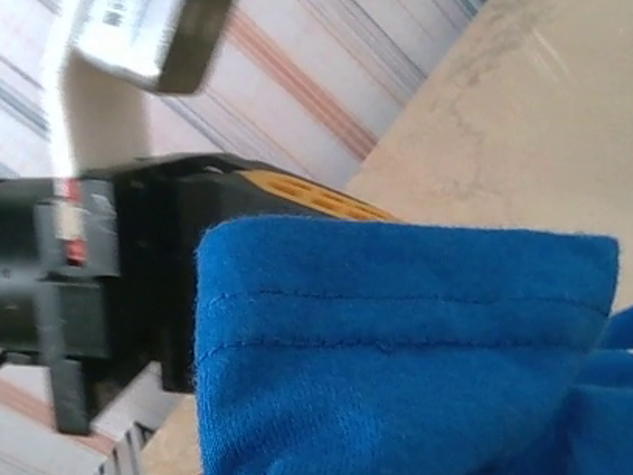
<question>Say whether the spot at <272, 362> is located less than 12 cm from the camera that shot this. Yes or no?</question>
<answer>yes</answer>
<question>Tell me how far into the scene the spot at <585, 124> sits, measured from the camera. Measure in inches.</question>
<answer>20.1 in, roughly.</answer>
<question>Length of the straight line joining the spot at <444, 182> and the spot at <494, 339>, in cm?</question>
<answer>approx 52.9 cm</answer>
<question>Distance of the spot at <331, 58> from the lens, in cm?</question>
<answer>76.7 cm or so.</answer>
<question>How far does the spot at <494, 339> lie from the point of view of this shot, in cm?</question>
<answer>Depth: 8.9 cm.</answer>
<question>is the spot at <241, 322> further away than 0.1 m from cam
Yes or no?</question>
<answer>no</answer>
